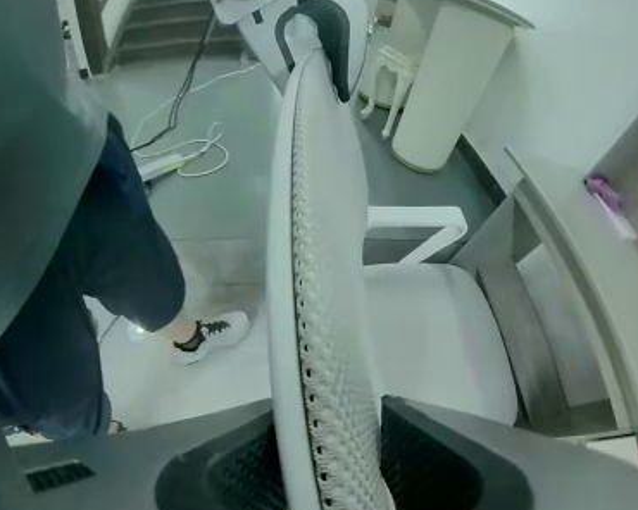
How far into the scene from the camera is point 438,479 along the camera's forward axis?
5.6cm

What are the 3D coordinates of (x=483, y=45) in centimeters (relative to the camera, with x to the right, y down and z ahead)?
(58.2, -78.7, 69.5)

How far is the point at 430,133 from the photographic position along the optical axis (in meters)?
1.04

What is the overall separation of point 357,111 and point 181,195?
3.629 feet

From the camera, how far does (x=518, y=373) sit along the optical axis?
0.66m

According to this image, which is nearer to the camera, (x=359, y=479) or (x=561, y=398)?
(x=359, y=479)

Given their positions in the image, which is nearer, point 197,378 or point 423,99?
point 197,378

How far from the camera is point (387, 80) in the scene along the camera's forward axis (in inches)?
48.00

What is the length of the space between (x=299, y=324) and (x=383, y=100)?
1.63 m

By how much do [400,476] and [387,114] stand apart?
171.9 centimetres

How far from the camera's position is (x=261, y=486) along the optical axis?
2.62 inches

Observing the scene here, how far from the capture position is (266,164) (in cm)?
105.1

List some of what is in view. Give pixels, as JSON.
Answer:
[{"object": "backrest", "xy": [316, 250]}]

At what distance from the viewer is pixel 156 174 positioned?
94.0 centimetres

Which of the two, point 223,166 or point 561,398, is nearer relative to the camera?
point 561,398

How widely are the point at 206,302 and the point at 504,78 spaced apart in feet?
5.67

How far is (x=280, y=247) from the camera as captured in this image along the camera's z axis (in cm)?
9.1

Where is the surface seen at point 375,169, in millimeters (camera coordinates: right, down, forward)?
(248, -389, 1127)
